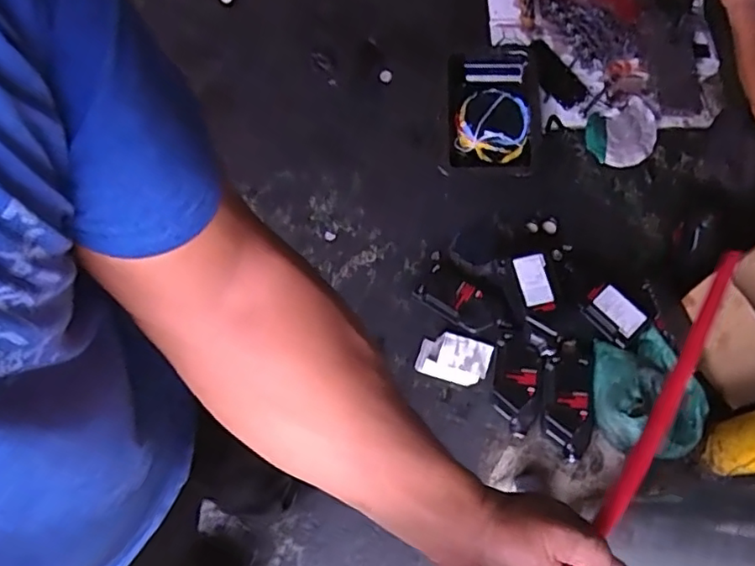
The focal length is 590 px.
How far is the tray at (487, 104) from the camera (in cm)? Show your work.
Opposite edges: (496, 52), (496, 168)
Physical size ≈ 30.9 cm
Size in the image = 168 − 52 = 116 px
Distance = focal length × physical size ÷ size in the image = 590 × 30.9 ÷ 116 = 157.2 cm
